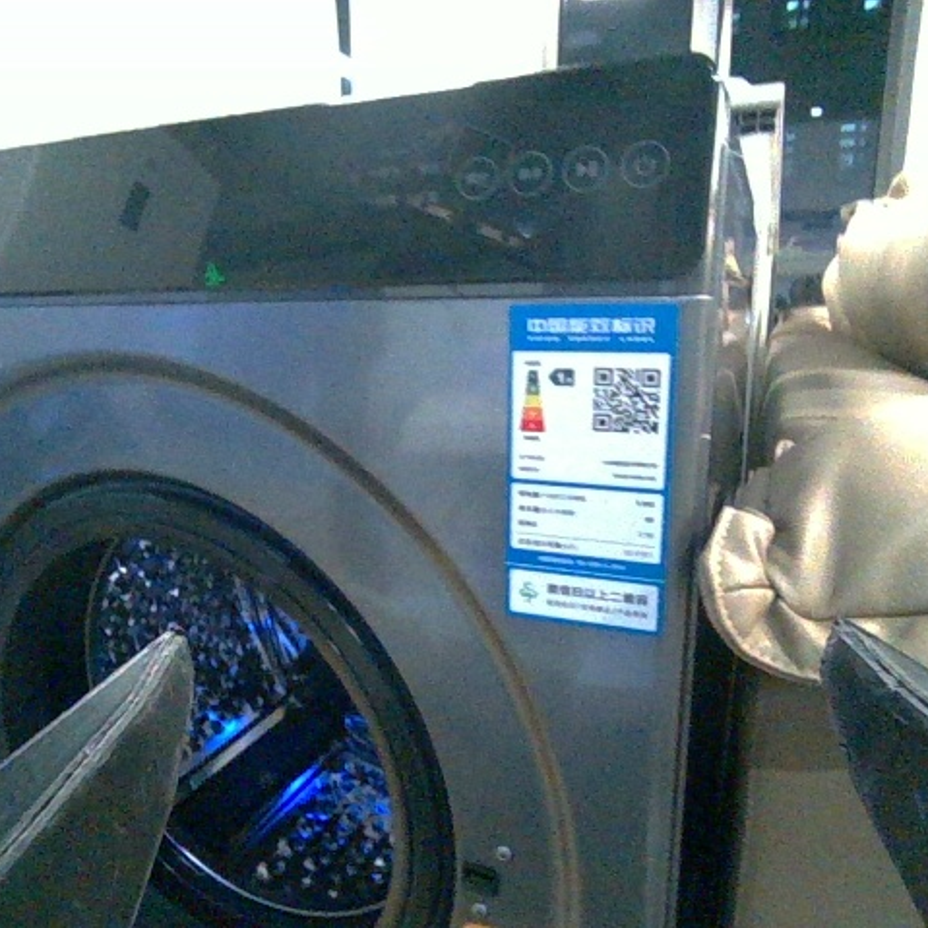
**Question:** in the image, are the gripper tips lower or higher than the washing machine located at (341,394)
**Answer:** lower

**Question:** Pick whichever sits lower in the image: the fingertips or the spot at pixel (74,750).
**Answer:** the spot at pixel (74,750)

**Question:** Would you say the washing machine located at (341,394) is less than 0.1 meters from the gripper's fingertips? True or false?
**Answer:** false

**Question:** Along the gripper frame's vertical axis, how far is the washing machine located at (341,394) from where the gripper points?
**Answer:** down 0.068 meters

